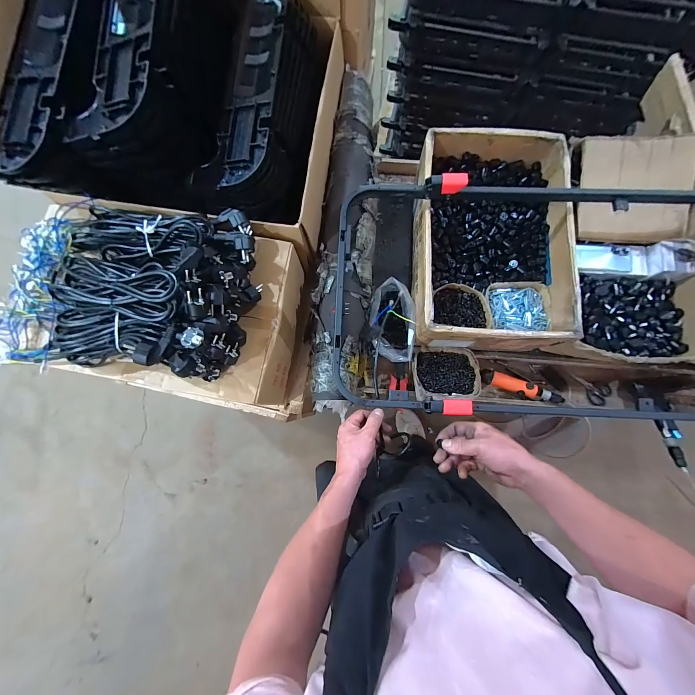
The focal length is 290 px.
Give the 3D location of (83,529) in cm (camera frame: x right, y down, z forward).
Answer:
(-123.6, 85.0, 137.9)

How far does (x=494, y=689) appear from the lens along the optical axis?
8.21 inches

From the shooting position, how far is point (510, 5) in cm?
100.0

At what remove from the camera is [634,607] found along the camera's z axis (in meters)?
0.226

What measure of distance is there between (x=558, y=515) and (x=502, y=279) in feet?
1.898

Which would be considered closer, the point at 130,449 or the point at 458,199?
the point at 458,199

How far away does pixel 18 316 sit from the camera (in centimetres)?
57.7

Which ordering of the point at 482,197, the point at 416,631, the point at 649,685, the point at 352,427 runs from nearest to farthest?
the point at 649,685 < the point at 416,631 < the point at 352,427 < the point at 482,197

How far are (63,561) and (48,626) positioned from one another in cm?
29.1

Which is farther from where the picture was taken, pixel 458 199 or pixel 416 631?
pixel 458 199

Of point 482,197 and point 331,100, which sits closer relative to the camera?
point 331,100

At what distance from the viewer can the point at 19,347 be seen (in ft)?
1.879

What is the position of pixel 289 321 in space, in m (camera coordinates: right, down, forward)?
(-0.130, -0.059, 0.665)

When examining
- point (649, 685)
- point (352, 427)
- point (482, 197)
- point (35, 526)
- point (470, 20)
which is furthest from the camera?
point (35, 526)

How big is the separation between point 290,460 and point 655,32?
220.0cm

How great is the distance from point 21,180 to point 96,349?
32.7 cm

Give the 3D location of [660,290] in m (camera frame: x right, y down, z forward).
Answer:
(0.844, -0.152, 0.794)

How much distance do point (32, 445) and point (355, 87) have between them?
2.081m

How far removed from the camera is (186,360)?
0.467 meters

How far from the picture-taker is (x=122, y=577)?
1377mm

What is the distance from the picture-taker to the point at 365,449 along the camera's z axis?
21.08 inches

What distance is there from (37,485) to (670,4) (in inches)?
123.25

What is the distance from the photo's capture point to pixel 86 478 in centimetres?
142.0
